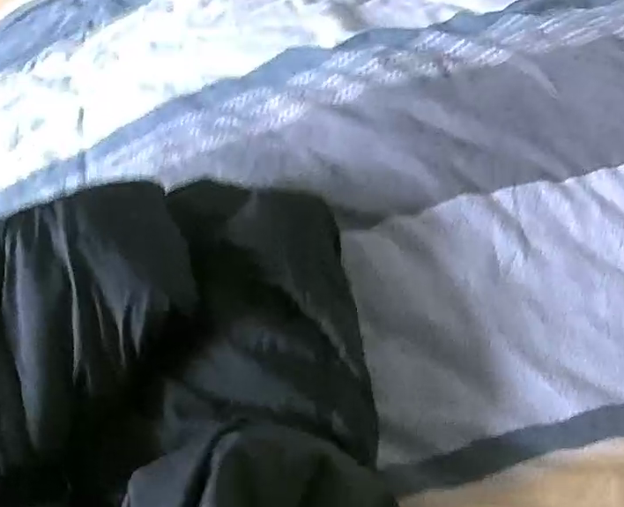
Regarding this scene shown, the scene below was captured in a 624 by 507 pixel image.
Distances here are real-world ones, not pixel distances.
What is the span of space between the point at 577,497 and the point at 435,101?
1.146 feet

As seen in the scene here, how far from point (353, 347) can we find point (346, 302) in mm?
38

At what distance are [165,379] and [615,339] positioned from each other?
0.988ft

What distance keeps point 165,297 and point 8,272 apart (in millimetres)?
124

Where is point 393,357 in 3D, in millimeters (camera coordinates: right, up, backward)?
(56, -67, -358)

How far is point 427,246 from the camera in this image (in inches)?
15.71

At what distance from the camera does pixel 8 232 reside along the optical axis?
354 millimetres

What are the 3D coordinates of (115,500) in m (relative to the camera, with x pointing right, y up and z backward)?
(-0.106, -0.135, -0.261)

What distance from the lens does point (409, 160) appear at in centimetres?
45.0

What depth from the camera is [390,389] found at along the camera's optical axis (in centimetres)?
34.6

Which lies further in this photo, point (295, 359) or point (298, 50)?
point (298, 50)

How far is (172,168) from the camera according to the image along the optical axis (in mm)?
522

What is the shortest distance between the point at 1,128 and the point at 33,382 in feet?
1.886

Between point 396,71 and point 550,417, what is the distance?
13.82 inches

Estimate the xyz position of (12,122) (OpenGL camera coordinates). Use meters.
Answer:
(-0.415, 0.211, -0.686)

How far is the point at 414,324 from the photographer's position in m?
0.368

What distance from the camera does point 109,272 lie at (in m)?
0.313

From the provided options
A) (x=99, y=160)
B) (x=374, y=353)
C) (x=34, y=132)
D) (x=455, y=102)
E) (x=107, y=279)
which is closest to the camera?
(x=107, y=279)

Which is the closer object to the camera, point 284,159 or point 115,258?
point 115,258

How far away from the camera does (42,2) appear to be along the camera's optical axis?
938 millimetres

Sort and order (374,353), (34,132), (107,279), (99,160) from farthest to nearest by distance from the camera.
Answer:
(34,132) → (99,160) → (374,353) → (107,279)

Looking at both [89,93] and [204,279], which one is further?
[89,93]

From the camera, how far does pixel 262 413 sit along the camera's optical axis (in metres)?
0.276
